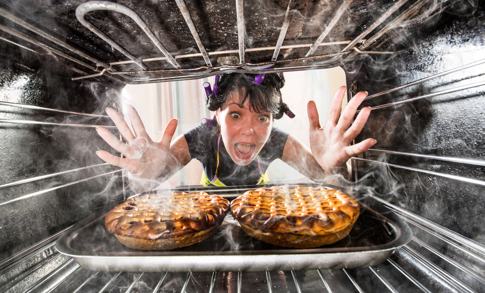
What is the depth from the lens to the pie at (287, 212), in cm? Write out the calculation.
Edges: (232, 214), (359, 214)
Real span parallel to the image plane ≈ 17.3 cm
Span in pixels = 359 − 232 = 127 px
Focal length ≈ 230 px
Depth = focal length × real span / span in pixels = 230 × 17.3 / 127 = 31.3 cm
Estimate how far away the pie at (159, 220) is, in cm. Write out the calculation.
Edges: (105, 219), (223, 219)
Real span parallel to the image plane ≈ 16.4 cm
Span in pixels = 223 − 105 = 118 px
Depth = focal length × real span / span in pixels = 230 × 16.4 / 118 = 32.0 cm
